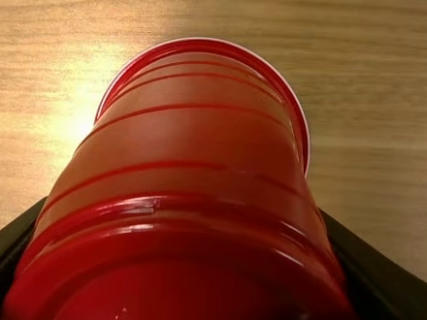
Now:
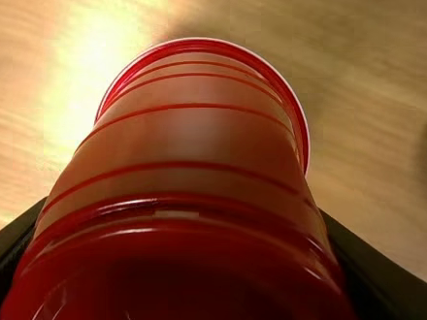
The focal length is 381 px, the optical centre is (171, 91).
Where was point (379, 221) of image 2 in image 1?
hidden
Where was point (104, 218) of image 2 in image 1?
on the gripper
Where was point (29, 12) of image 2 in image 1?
out of view
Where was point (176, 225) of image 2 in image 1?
on the gripper
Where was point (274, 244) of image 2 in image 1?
on the gripper
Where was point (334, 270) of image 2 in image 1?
on the gripper
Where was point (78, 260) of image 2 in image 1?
on the gripper
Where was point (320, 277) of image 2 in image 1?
on the gripper
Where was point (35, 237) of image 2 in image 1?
on the gripper
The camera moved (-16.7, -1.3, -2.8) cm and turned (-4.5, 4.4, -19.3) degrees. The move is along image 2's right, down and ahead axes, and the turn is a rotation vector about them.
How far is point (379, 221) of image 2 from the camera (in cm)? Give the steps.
In image 1: hidden, so can't triangulate
Estimated depth ≈ 21.6 cm
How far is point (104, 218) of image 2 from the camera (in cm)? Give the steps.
In image 1: it moves with the camera, so can't triangulate
Estimated depth ≈ 6.2 cm
